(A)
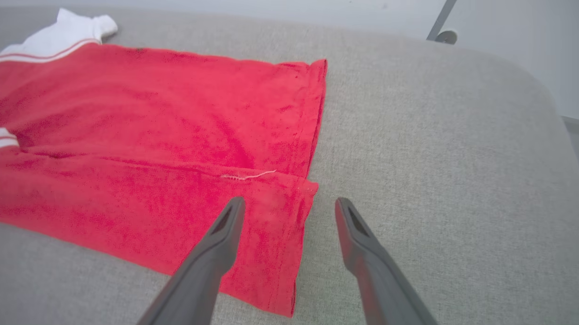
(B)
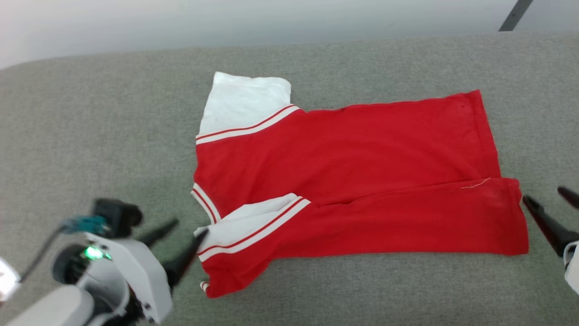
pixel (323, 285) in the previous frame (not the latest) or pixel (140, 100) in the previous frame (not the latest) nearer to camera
pixel (323, 285) in the previous frame (not the latest)
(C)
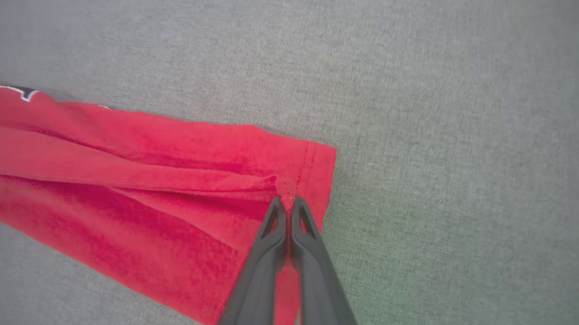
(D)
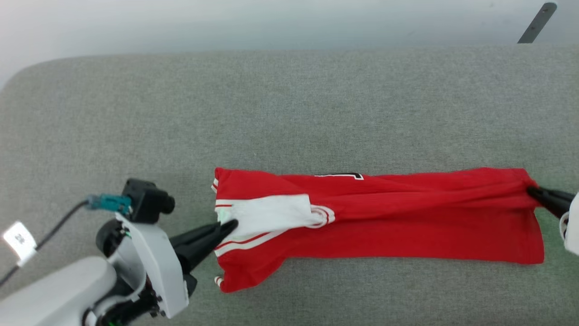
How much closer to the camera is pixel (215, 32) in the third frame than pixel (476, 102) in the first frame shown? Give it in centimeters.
7.9 cm
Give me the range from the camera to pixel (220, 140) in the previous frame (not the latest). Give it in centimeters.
about 15.3 cm
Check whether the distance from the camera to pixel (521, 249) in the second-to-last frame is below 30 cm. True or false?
true
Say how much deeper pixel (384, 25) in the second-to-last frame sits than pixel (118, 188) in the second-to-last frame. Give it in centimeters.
about 3.1 cm
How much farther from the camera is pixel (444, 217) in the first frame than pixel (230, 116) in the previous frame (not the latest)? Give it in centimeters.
3.0 cm
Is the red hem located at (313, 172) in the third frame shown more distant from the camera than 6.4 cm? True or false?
true
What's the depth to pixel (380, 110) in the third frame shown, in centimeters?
about 16.1 cm
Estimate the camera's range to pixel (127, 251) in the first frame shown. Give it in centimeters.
about 18.2 cm
